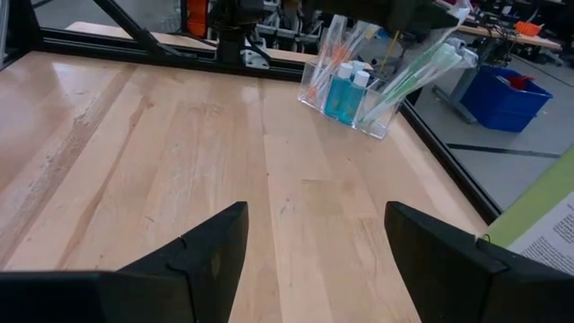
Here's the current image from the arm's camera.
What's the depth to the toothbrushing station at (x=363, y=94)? Close to 0.487m.
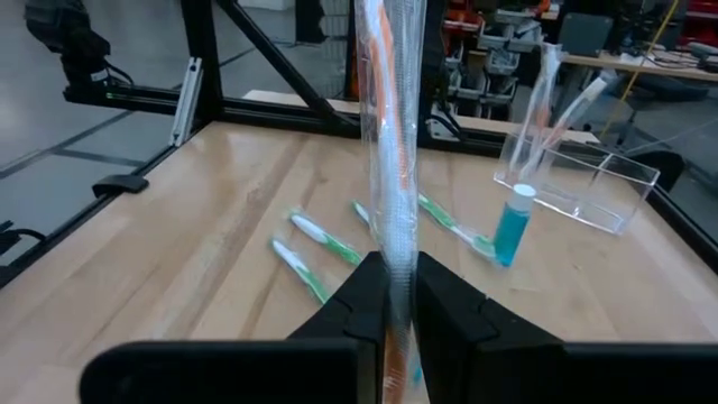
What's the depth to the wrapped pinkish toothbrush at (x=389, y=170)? Close to 0.099m.
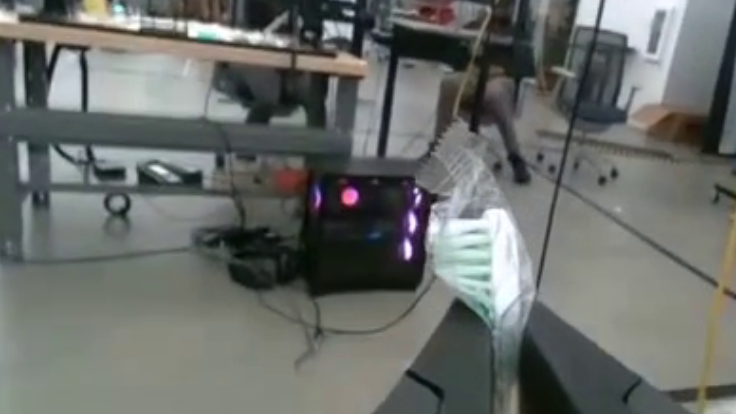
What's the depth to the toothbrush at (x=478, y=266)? Close to 0.097m.
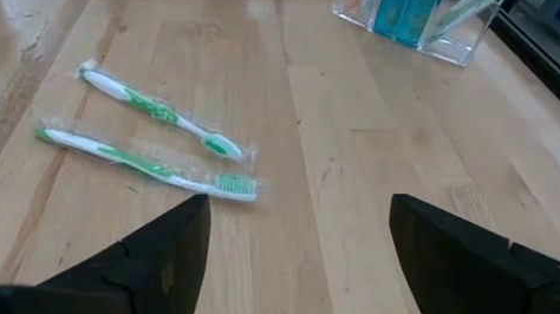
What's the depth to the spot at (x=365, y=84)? Close to 0.396m.
